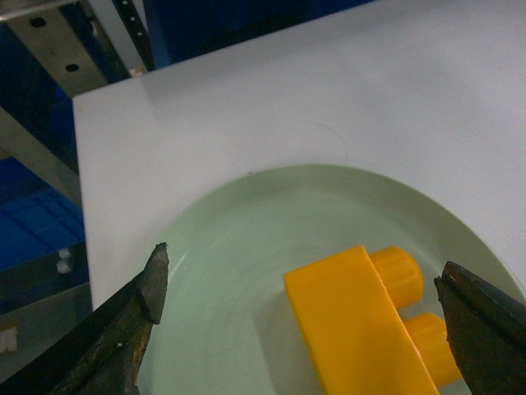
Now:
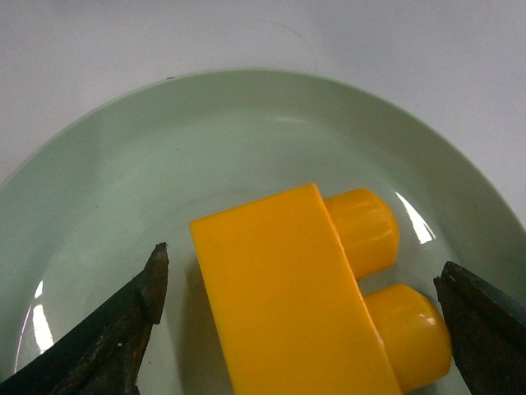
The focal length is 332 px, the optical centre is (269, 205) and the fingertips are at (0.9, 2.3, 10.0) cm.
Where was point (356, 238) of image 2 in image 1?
[393, 281]
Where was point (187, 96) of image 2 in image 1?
[261, 184]
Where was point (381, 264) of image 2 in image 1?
[412, 299]
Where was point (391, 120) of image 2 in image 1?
[407, 197]
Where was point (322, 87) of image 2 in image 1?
[356, 175]
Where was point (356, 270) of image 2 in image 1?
[395, 303]
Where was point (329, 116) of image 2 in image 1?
[363, 194]
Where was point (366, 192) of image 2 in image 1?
[396, 249]
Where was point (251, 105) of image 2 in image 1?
[306, 188]
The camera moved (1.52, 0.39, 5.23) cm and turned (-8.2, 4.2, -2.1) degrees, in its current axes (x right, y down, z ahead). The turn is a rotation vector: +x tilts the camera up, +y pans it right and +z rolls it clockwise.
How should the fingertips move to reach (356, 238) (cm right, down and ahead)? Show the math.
In image 1: (393, 281)
Lens distortion: small
Corrected for the turn = (393, 281) rotated by (8.2, -4.2, 2.1) degrees = (362, 235)
Disparity in x = 362 - 356 = 6 px, too small to triangulate
Depth: about 9.1 cm
Right of the camera = (x - centre x) * depth / focal length = (356 - 269) * 9.1 / 332 = 2.4 cm
Down from the camera = (y - centre y) * depth / focal length = (238 - 205) * 9.1 / 332 = 0.9 cm
Offset = (right, down, depth) - fingertips = (2.4, 0.9, 9.1) - (0.9, 2.3, 10.0) = (1.5, -1.4, -0.9) cm
If I closed now, would that point be between the fingertips? maybe
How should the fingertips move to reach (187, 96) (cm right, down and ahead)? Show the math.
In image 1: (261, 184)
Lens distortion: small
Corrected for the turn = (261, 184) rotated by (8.2, -4.2, 2.1) degrees = (238, 135)
Disparity in x = 238 - 187 = 51 px
Pixels from centre = 238 - 269 = -31 px
Depth = (focal length * move right - pixels from centre * move ahead) / disparity = (332 * 1.52 - (-31) * 5.23) / 51 = (504.64 - (-162.13)) / 51 = 666.77 / 51 = 13.1 cm
Right of the camera = (x - centre x) * depth / focal length = (187 - 269) * 13.1 / 332 = -3.2 cm
Down from the camera = (y - centre y) * depth / focal length = (96 - 205) * 13.1 / 332 = -4.3 cm
Offset = (right, down, depth) - fingertips = (-3.2, -4.3, 13.1) - (0.9, 2.3, 10.0) = (-4.1, -6.6, 3.1) cm
If I closed now, would that point be between the fingertips? no
